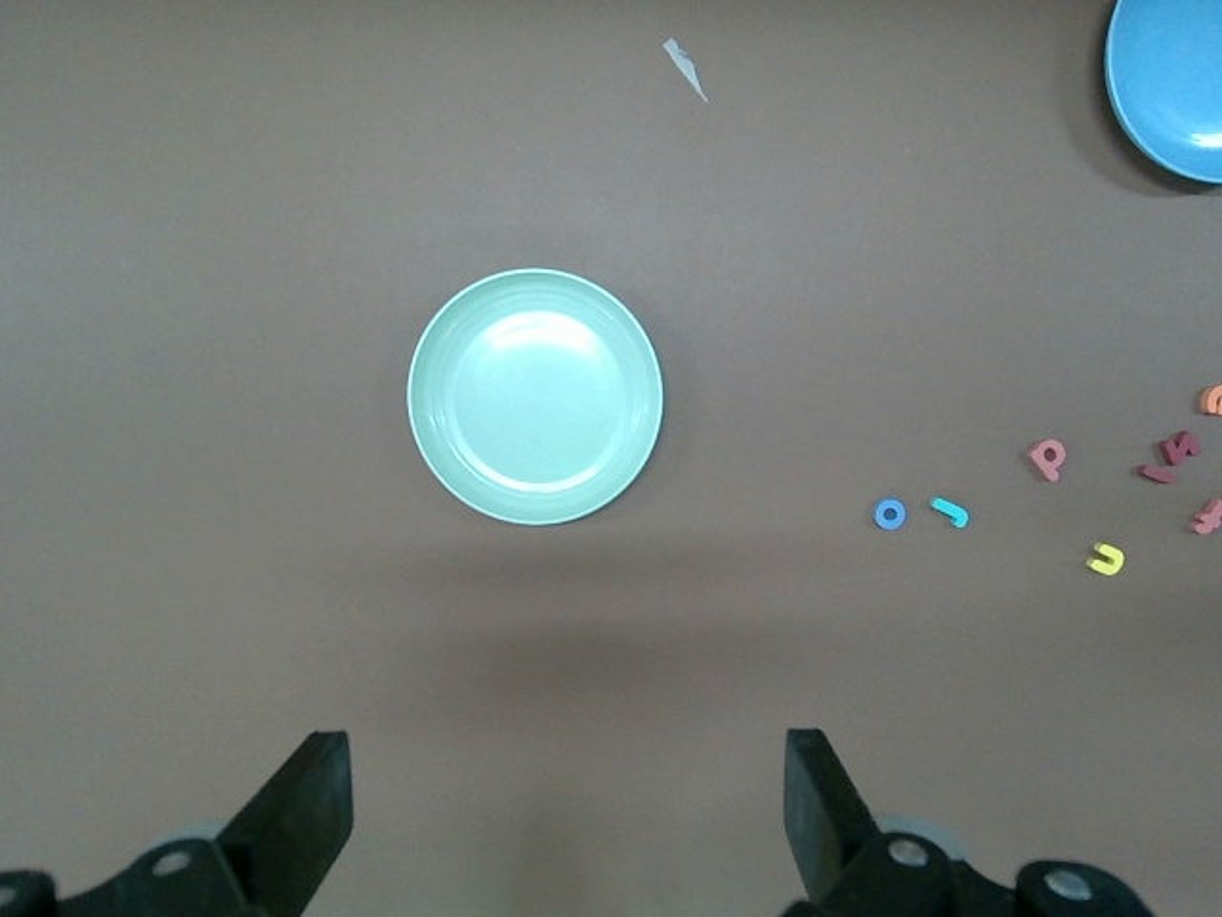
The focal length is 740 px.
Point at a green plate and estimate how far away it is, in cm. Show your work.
Position in the image: (537, 377)
Opposite edges: (407, 397), (661, 397)
Size in pixels = 661 − 407 = 254 px
Actual size ≈ 19.6 cm
Depth = focal length × actual size / size in pixels = 740 × 19.6 / 254 = 57.1 cm
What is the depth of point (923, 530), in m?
0.610
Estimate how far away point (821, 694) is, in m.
0.627
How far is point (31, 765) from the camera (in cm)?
63.2
